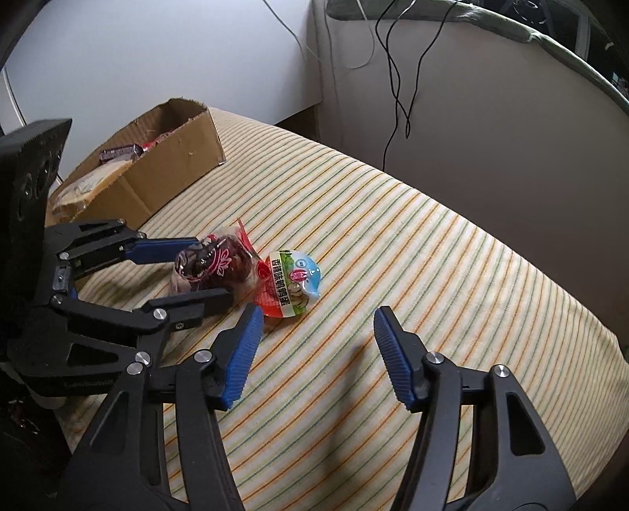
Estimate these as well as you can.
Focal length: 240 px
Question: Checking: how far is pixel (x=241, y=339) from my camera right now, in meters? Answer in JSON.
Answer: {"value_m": 0.086}

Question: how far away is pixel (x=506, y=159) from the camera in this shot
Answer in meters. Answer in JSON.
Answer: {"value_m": 0.321}

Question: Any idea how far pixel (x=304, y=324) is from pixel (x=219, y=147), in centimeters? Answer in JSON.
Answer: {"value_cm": 19.3}

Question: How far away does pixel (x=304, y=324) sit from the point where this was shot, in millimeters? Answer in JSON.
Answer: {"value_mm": 136}

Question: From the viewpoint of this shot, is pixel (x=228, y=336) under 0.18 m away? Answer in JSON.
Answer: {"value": true}

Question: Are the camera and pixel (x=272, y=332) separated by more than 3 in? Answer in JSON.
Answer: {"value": true}

